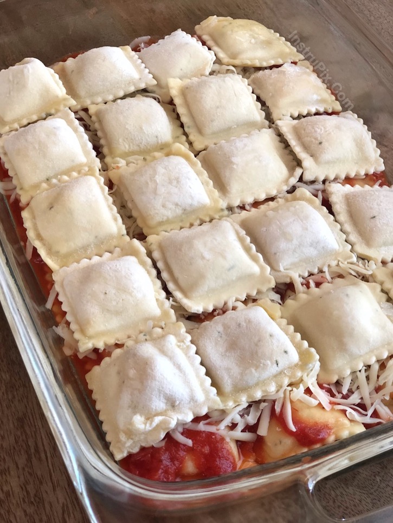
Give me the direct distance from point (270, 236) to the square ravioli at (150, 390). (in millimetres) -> The distance is about 104 mm.
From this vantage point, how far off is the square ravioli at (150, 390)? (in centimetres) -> Somewhere near 33.1 cm.
